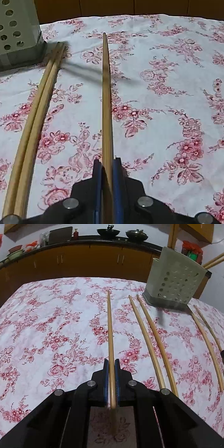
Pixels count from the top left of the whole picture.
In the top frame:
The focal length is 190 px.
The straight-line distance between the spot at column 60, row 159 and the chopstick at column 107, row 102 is 0.065 metres.
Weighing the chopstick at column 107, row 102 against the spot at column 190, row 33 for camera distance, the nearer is the chopstick at column 107, row 102.
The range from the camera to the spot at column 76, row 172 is 0.128 metres.
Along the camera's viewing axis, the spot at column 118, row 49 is 0.235 metres out.
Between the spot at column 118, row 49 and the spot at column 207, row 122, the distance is 0.141 metres.
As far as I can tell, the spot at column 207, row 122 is 0.151 metres from the camera.
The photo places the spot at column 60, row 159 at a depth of 0.135 metres.
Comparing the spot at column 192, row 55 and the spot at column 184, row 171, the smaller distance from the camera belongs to the spot at column 184, row 171.
